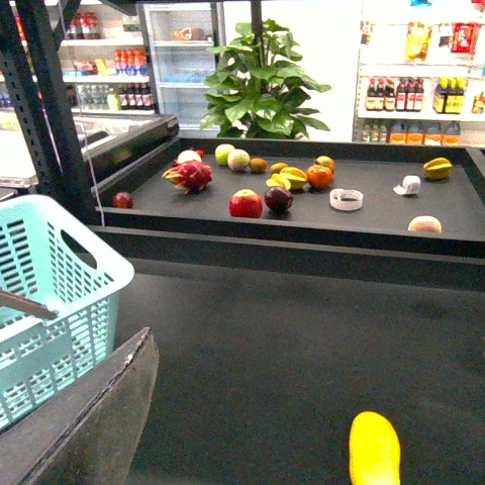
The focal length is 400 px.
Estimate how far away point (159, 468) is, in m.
0.52
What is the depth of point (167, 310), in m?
0.79
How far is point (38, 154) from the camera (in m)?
0.92
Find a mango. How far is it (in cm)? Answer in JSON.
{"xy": [374, 451], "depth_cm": 49.2}
